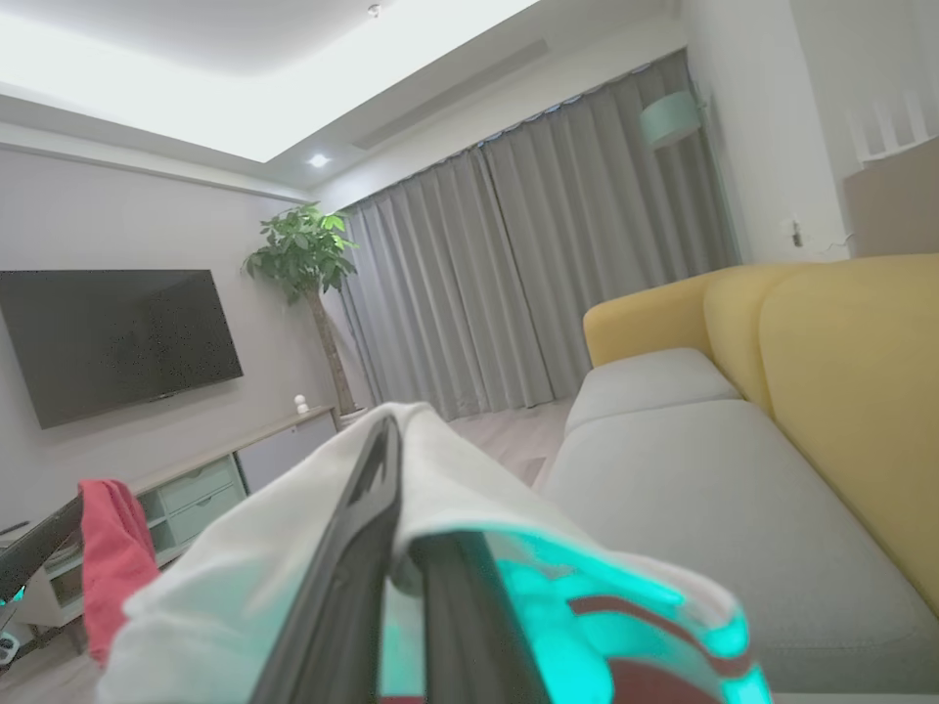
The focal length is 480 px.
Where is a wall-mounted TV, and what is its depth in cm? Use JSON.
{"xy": [114, 337], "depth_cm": 249.4}
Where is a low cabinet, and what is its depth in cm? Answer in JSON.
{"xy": [204, 489], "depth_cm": 242.0}
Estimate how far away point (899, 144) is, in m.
1.27
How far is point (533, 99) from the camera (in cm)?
345.4
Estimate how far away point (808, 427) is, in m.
1.02
